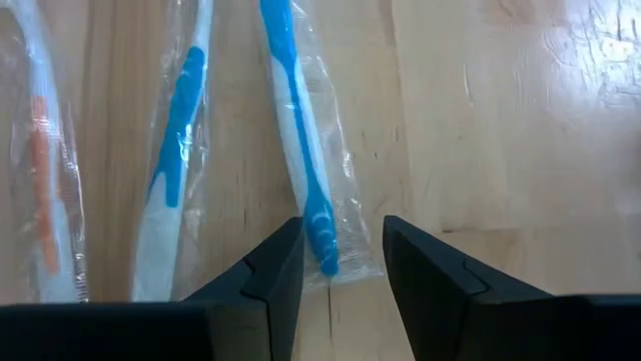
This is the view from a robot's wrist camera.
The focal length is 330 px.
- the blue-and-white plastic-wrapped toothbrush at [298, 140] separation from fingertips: 4 centimeters
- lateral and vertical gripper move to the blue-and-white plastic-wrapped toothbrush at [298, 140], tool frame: 2 centimeters to the left and 3 centimeters up
